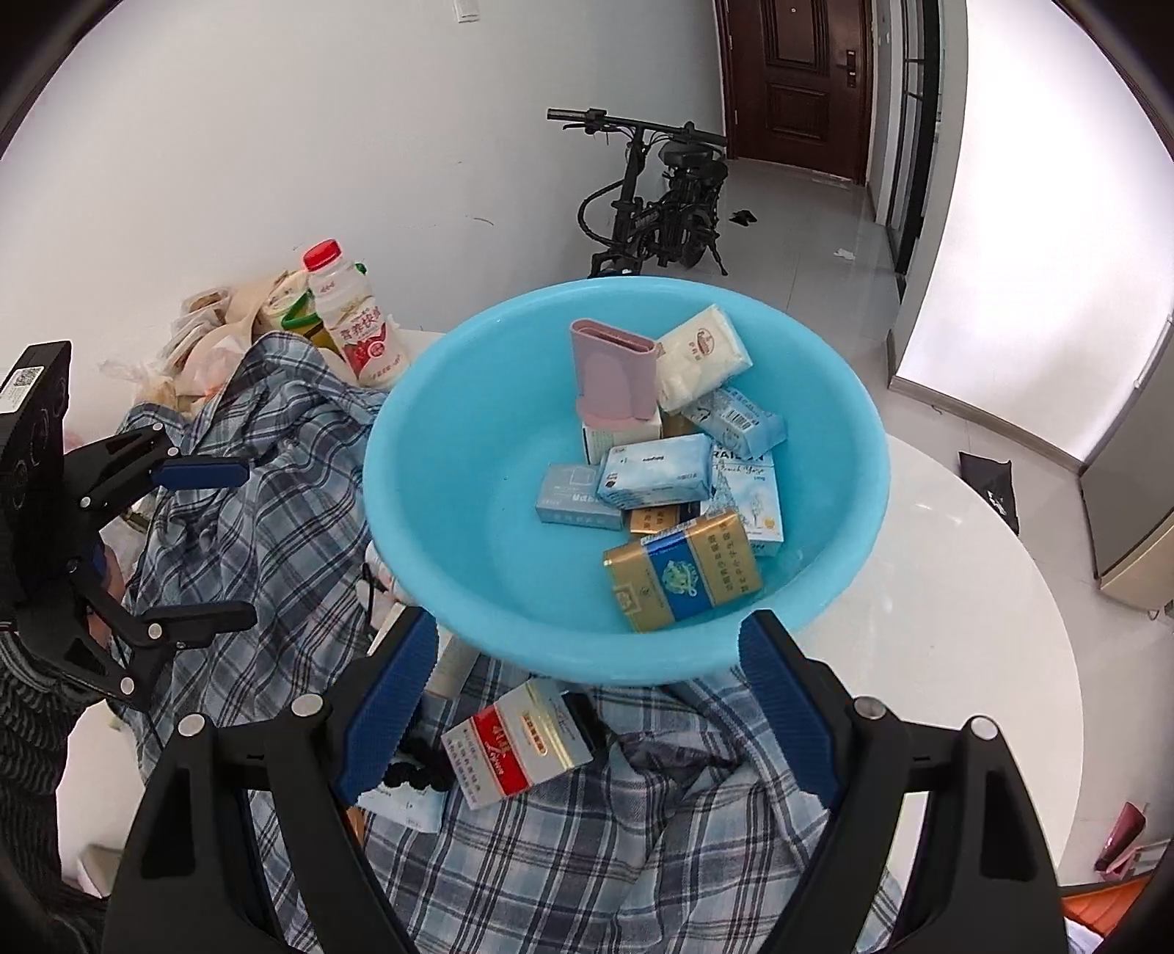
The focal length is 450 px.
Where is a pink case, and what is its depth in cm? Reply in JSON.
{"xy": [613, 359], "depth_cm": 27.4}
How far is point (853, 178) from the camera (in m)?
2.508
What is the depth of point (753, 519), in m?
0.276
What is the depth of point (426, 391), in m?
0.284
